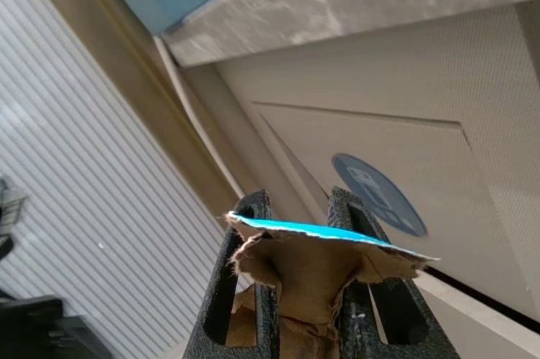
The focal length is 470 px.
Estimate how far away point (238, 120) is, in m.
0.533
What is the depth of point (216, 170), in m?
0.616
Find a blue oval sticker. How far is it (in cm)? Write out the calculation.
Position in the image: (365, 180)
Endpoints: (338, 153), (421, 236)
Size in the image = sqrt((421 - 338)^2 + (236 - 153)^2) = 117 px
Actual size ≈ 9.2 cm
Distance from the camera = focal length * actual size / size in the image = 470 * 9.2 / 117 = 37.0 cm
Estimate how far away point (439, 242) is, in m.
0.338
